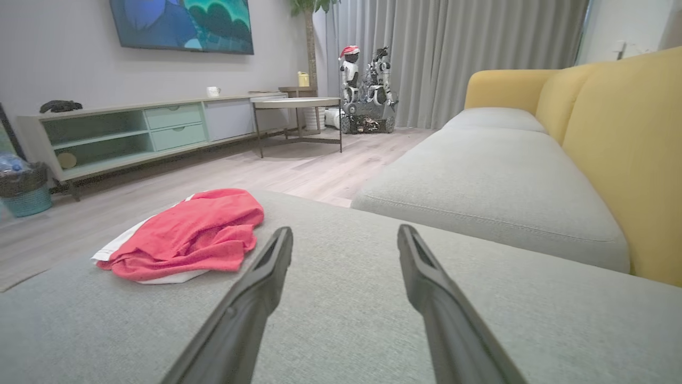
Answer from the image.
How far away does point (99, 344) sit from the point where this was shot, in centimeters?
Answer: 23.6
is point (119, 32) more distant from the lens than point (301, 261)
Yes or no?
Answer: Yes.
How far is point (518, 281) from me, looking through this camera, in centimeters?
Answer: 28.0
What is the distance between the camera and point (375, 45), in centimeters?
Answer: 347.9
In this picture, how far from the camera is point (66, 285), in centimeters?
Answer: 31.6
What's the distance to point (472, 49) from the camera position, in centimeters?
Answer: 299.6
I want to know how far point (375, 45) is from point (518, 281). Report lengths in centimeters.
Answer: 396.0
